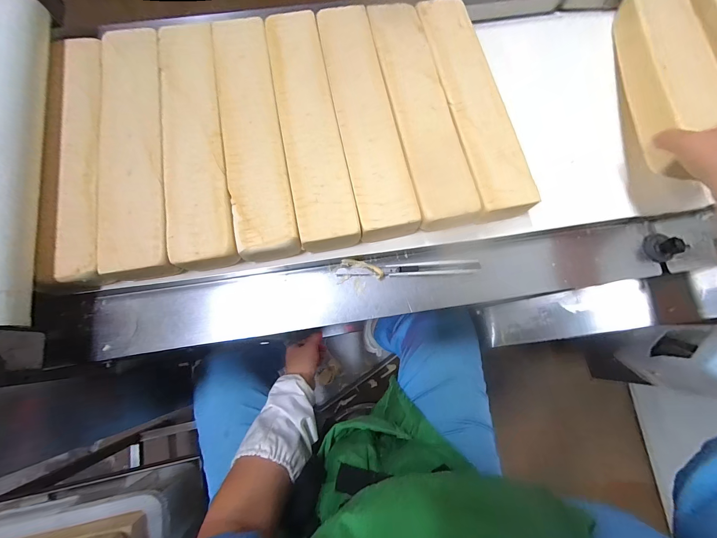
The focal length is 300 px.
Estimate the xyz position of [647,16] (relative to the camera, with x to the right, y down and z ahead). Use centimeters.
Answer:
(43.4, -37.8, 45.4)

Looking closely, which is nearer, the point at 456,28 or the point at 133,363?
the point at 456,28

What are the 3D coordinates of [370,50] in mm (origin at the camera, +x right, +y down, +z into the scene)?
(17, -318, 440)

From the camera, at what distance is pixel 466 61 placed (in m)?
0.439

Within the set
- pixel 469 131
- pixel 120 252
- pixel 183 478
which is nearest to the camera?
pixel 120 252

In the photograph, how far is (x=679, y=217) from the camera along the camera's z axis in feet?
1.456

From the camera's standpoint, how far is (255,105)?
0.419 m

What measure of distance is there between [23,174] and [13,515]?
498 mm

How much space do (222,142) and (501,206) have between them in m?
0.374

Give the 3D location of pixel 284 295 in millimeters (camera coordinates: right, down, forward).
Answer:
(-121, 43, 492)

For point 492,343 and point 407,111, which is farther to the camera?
point 492,343

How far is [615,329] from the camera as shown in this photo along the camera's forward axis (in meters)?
0.488

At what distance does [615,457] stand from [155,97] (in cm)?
158.0

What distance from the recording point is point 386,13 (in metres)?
0.457

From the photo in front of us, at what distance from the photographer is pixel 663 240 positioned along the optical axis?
430 mm

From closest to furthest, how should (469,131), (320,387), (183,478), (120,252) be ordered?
1. (120,252)
2. (469,131)
3. (183,478)
4. (320,387)

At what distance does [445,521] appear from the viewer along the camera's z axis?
0.219 m

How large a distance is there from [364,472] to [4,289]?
0.457m

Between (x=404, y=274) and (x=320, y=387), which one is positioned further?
(x=320, y=387)

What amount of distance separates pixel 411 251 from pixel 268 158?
0.753 ft

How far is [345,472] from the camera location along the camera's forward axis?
0.390 meters

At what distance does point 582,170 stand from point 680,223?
0.513 feet

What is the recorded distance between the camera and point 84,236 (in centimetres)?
35.9
